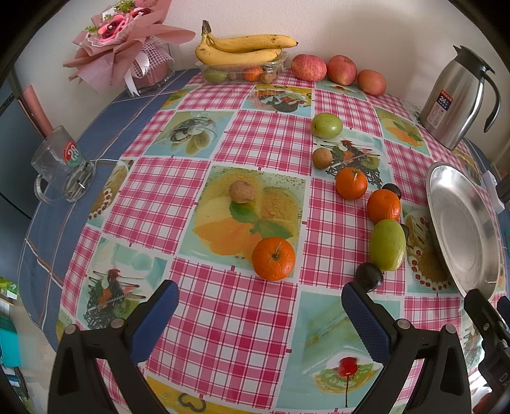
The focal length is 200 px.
Question: Would it be a mistake to describe the small brown fruit at pixel [241, 191] as being to the left of the orange at pixel [351, 180] in this photo? Return JSON.
Answer: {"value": "no"}

Question: Suppose the orange at pixel [351, 180] is to be moved into the small brown fruit at pixel [241, 191]'s column of the photo. Is the needed shift toward the left? Return JSON.
Answer: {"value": "yes"}

